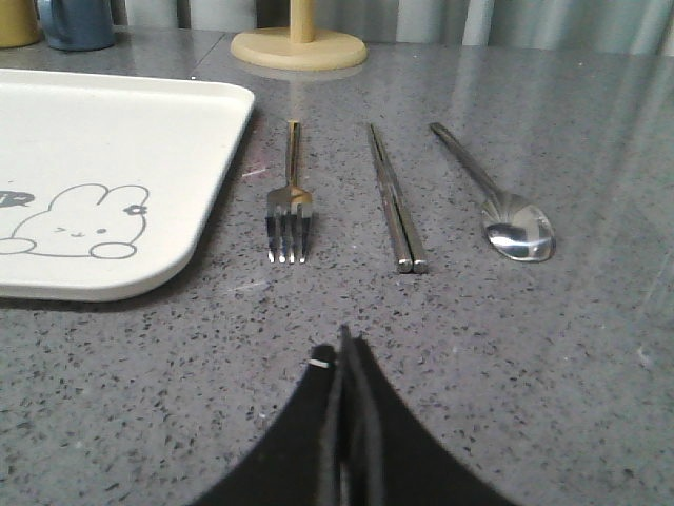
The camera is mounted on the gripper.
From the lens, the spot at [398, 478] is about 6.6 cm away.
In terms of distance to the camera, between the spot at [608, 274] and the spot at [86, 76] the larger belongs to the spot at [86, 76].
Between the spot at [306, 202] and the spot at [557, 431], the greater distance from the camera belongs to the spot at [306, 202].
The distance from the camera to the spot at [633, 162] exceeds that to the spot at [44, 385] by 18.7 cm.
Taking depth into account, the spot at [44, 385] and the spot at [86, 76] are 31.6 cm apart.
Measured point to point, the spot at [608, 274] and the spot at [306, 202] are 15.0 cm apart.
